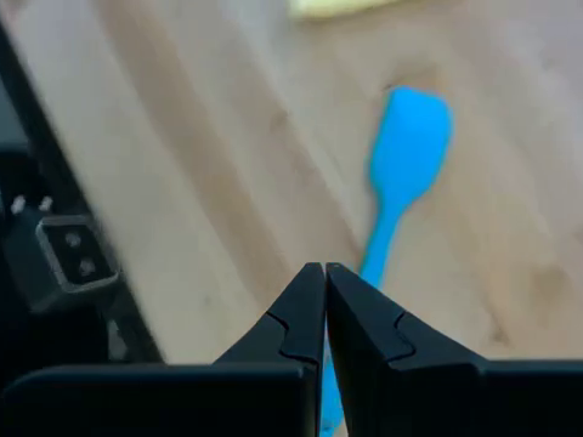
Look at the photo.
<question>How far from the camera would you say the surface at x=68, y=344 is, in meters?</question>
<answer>The depth is 0.247 meters.</answer>
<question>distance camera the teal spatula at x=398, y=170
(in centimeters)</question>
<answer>Roughly 22.2 centimeters from the viewpoint.</answer>
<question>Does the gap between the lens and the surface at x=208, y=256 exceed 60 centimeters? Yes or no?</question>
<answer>No.</answer>
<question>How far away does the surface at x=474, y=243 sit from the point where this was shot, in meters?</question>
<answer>Looks like 0.220 meters.</answer>
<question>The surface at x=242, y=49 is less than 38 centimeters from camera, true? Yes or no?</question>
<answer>Yes.</answer>
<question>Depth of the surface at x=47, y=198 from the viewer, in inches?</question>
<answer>The surface at x=47, y=198 sits about 10.0 inches away.</answer>
